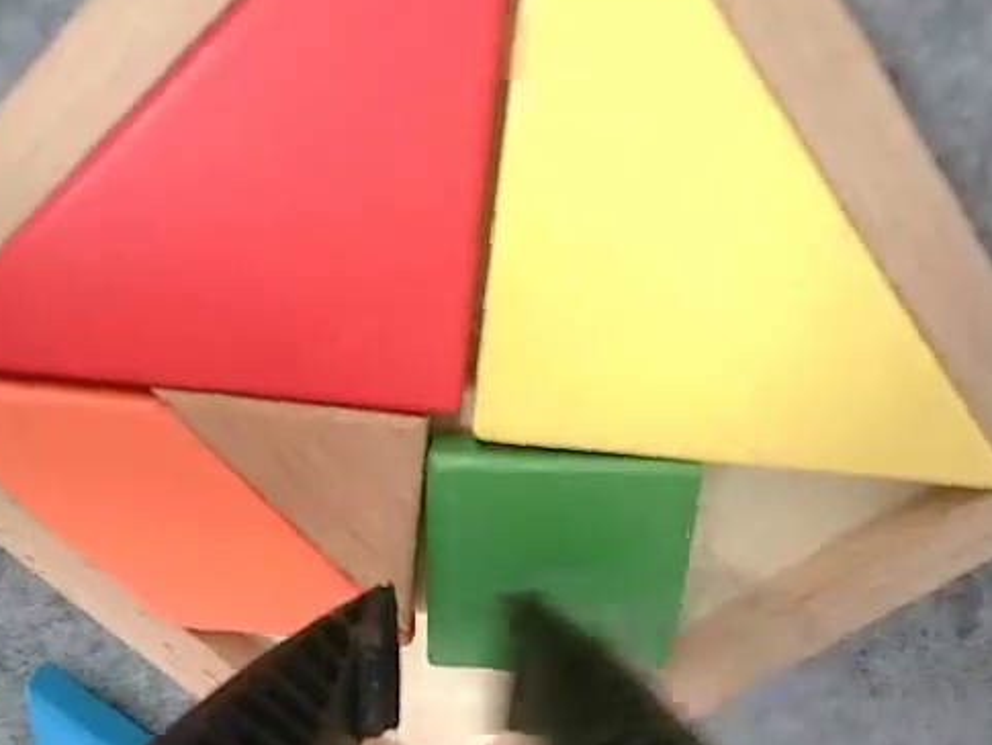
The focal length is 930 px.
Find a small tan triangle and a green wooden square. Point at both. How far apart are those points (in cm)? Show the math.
Small tan triangle: at (316, 475), depth ≈ 12.2 cm
Green wooden square: at (563, 545), depth ≈ 12.4 cm
Offset in the image plane ≈ 3.4 cm
Depth offset = 12.4 − 12.2 = 0.2 cm
Straight-line distance = √(offset in the image plane² + depth offset²) = √(3.4² + 0.2²) = 3.4 cm
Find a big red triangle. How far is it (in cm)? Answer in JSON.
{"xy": [279, 205], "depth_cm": 10.5}
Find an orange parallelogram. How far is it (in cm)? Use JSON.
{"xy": [136, 475], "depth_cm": 12.3}
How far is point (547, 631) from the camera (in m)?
0.118
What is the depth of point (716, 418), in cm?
11.7
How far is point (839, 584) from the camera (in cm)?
13.3
